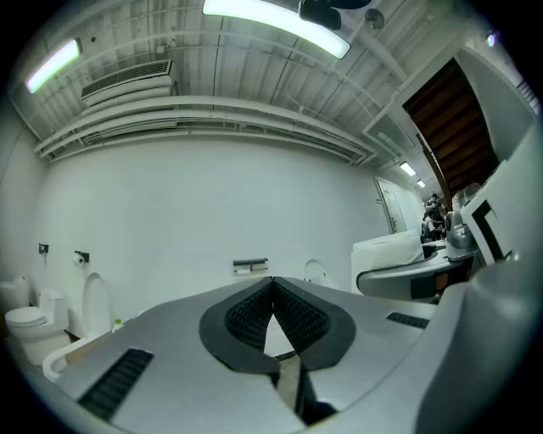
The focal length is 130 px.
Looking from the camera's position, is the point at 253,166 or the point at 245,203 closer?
the point at 245,203

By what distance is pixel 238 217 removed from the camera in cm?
124.5

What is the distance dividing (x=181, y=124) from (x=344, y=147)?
2679 millimetres

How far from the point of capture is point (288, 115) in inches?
52.15

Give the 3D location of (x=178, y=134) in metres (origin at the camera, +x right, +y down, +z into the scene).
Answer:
(-1.157, -1.028, 1.230)

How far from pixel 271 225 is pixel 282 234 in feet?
0.53

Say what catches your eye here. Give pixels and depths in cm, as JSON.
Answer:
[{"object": "holder", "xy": [251, 267], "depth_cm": 113.1}]

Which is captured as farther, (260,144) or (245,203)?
(260,144)

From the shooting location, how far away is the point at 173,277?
0.88 metres

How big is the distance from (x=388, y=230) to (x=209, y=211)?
10.689 feet

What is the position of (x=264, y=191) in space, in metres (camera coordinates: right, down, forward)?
(-0.079, -0.288, 1.439)

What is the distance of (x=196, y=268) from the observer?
97.5cm

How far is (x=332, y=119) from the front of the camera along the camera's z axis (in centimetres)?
169.4

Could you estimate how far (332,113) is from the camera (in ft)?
5.23

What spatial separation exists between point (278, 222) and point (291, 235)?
0.20 metres

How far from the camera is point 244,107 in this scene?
1153 mm

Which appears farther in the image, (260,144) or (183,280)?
(260,144)

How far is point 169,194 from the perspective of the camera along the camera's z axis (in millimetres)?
1080
